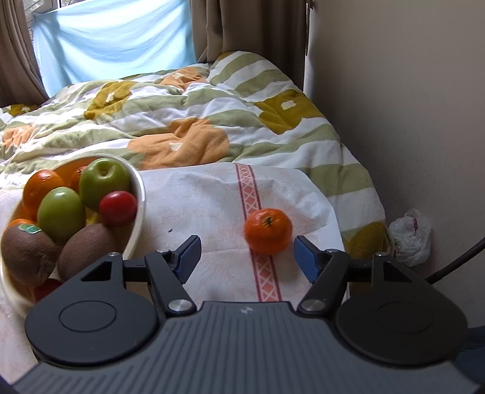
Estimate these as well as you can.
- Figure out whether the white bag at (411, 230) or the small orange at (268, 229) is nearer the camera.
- The small orange
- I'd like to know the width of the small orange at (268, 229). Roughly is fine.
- 4 cm
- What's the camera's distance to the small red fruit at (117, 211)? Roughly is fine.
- 16 cm
